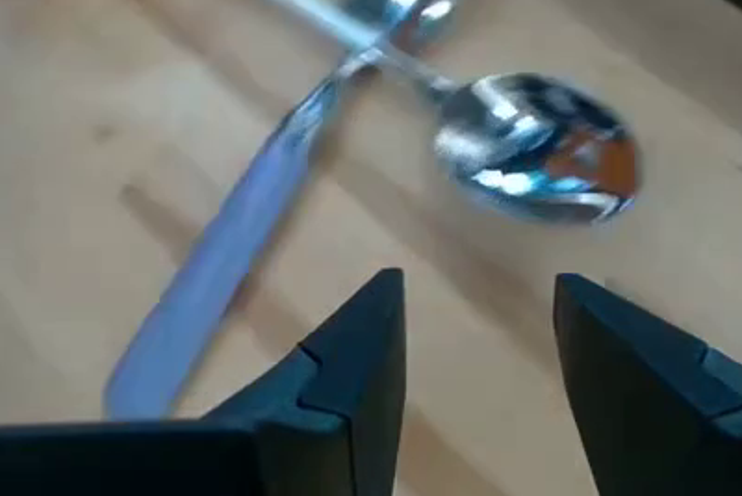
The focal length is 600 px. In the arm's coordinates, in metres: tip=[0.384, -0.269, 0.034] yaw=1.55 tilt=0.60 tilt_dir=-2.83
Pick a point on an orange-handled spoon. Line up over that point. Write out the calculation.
Orange-handled spoon: pixel (548, 153)
Spot straight below the gripper: (516, 300)
Error right in the image ≈ 0.009 m
Error up in the image ≈ 0.032 m
Image right, in the arm's axes = (cos(yaw), sin(yaw)) = (cos(1.55), sin(1.55)) = (0.021, 1.000)
Image up, in the arm's axes = (-sin(yaw), cos(yaw)) = (-1.000, 0.021)
Move = error right × image right + error up × image up = 0.009 × (0.021, 1.000) + 0.032 × (-1.000, 0.021) = (-0.032, 0.010) m
New position = tip + move = (0.384, -0.269) + (-0.032, 0.010) = (0.352, -0.259) m
Distance to move = √((-0.032)² + 0.010²) = 0.034 m
Lined up to begin with (within 0.02 m)? 0.034 ≥ 0.02, so no
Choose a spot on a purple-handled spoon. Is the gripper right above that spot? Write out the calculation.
Purple-handled spoon: pixel (234, 259)
Spot straight below the gripper: (516, 300)
Error right in the image ≈ -0.072 m
Error up in the image ≈ 0.011 m
Image right, in the arm's axes = (cos(yaw), sin(yaw)) = (cos(1.55), sin(1.55)) = (0.021, 1.000)
Image up, in the arm's axes = (-sin(yaw), cos(yaw)) = (-1.000, 0.021)
Move = error right × image right + error up × image up = -0.072 × (0.021, 1.000) + 0.011 × (-1.000, 0.021) = (-0.013, -0.072) m
New position = tip + move = (0.384, -0.269) + (-0.013, -0.072) = (0.371, -0.341) m
Distance to move = √((-0.013)² + (-0.072)²) = 0.073 m
Lined up (within 0.02 m)? 0.073 ≥ 0.02, so no
